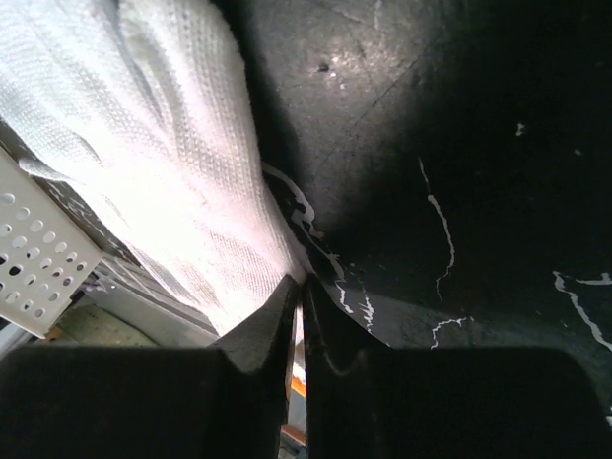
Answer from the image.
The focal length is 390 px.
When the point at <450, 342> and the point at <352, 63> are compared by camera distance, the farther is the point at <450, 342>.
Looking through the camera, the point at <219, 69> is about 77 millimetres away.
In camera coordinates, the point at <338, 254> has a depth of 127 millimetres.
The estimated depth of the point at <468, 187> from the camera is 78 millimetres.
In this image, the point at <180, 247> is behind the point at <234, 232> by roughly 38 millimetres.
